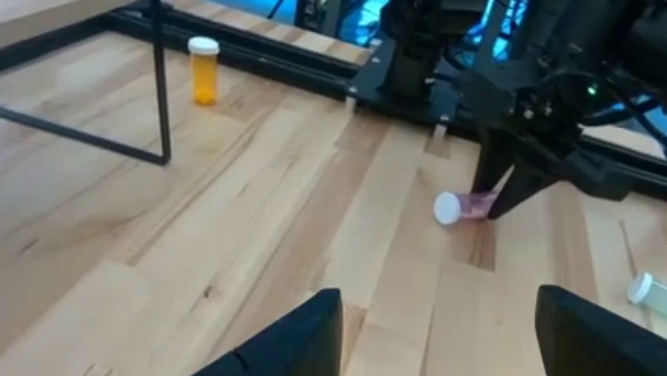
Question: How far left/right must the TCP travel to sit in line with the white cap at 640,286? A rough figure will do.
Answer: 19 cm right

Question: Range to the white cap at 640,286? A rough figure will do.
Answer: approximately 40 cm

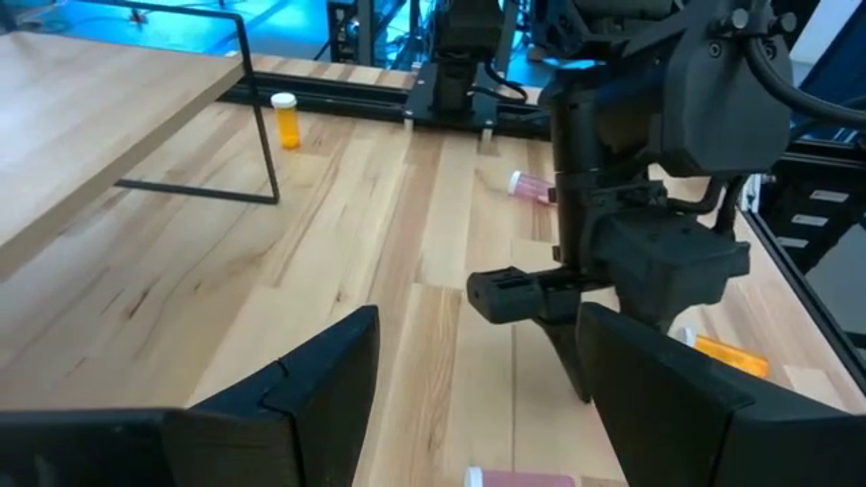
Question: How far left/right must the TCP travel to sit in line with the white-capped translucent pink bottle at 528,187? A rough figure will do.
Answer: 9 cm right

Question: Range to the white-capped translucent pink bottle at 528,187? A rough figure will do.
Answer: approximately 49 cm

